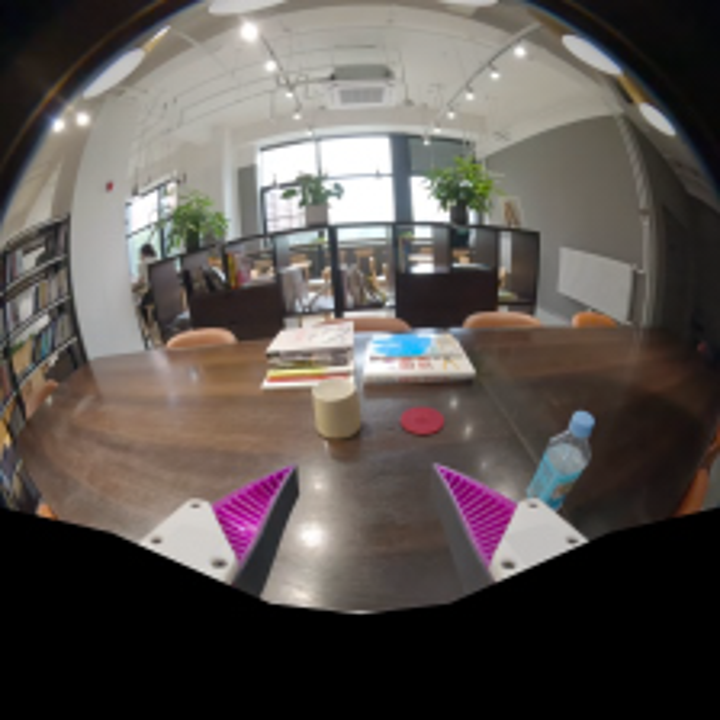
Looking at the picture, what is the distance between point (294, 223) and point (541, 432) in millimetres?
6508

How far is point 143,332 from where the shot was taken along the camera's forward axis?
2.782 m

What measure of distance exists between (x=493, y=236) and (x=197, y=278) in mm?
2163

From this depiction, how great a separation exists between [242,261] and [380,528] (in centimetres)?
189.6

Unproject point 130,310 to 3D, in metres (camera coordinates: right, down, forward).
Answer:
(-2.660, -0.565, 2.362)

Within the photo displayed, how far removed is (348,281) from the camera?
1.812 meters

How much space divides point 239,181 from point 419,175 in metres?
4.169

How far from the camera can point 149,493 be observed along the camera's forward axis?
1.181ft

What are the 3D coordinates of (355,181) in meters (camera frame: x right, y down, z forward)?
(-0.127, -3.996, 5.426)

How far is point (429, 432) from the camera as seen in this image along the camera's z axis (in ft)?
1.684

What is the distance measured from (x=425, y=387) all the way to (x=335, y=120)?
6.189 metres

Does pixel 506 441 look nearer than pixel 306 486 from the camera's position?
No

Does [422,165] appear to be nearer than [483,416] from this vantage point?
No

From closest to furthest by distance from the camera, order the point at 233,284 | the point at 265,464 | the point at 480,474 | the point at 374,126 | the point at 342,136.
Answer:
the point at 480,474 < the point at 265,464 < the point at 233,284 < the point at 374,126 < the point at 342,136

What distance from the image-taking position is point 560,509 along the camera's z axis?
0.973 ft

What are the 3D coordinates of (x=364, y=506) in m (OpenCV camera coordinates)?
(0.006, 0.216, 0.373)

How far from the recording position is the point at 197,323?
182.5cm

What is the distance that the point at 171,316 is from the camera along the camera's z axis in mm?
2014

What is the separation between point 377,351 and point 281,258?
132.6 cm

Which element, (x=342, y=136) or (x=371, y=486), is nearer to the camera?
(x=371, y=486)

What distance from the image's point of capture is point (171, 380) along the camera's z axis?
775mm

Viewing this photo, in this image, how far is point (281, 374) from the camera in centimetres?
70.9

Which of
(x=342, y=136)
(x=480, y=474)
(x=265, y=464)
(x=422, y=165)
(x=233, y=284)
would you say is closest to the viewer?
(x=480, y=474)
